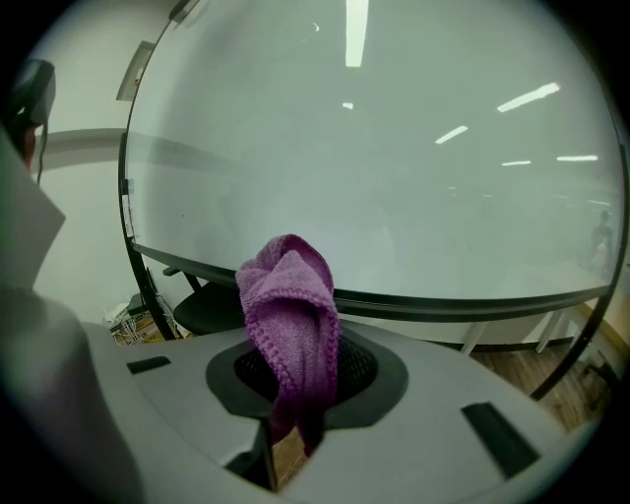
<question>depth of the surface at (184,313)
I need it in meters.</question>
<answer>roughly 0.528 m</answer>
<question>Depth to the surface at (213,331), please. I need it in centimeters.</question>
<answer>roughly 48.7 cm</answer>
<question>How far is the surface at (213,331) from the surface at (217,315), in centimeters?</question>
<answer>roughly 7.7 cm</answer>
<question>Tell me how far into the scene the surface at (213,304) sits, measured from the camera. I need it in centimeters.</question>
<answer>roughly 60.3 cm</answer>
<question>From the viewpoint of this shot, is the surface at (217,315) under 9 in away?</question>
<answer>nope</answer>
